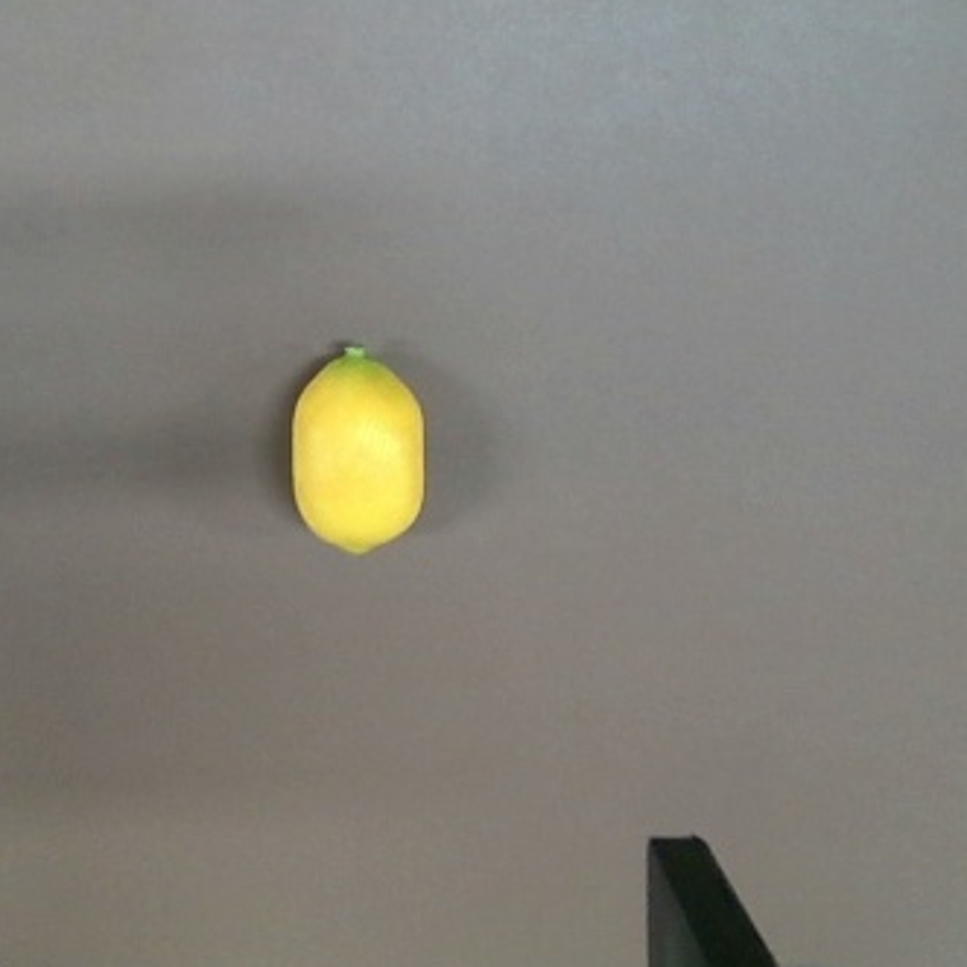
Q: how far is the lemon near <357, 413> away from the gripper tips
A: About 0.33 m.
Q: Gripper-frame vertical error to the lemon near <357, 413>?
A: 0.04 m up.
